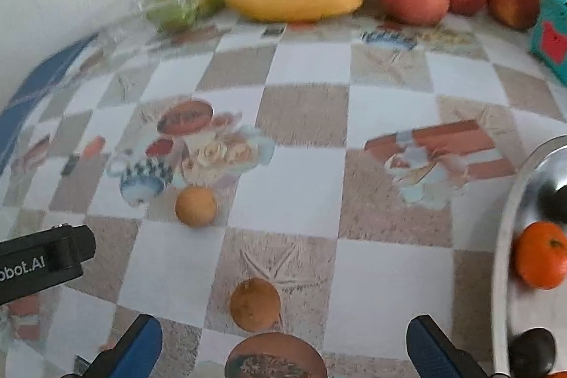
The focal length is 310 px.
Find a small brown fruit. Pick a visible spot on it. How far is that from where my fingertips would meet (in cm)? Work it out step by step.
Where the fingertips would meet: pixel (284, 316), depth ~ 12.9 cm
Small brown fruit: pixel (254, 307), depth ~ 13.9 cm
Ahead = object depth - fingertip depth = 13.9 - 12.9 = 1.0 cm
Right of the fingertips ~ -1.4 cm
Down from the fingertips ~ -0.2 cm
Distance = sqrt(ahead**2 + right**2 + down**2) = sqrt(1.0**2 + (-1.4)**2 + (-0.2)**2) = 1.7 cm
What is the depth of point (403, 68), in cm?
21.0
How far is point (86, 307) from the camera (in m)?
0.182
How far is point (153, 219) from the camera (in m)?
0.199
